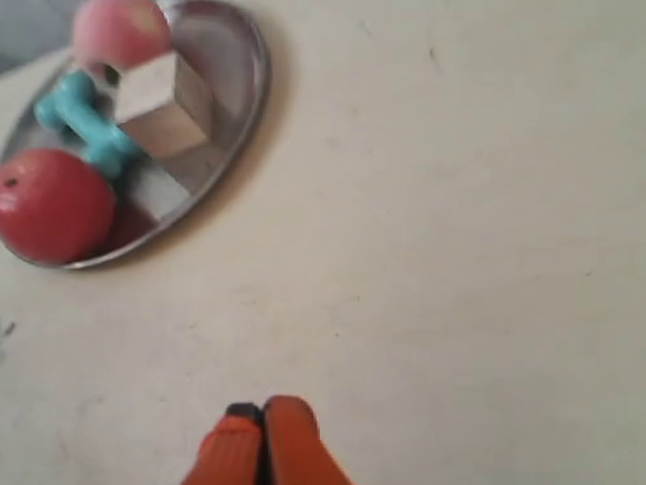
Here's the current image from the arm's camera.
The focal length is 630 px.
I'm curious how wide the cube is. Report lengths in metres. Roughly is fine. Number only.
0.07
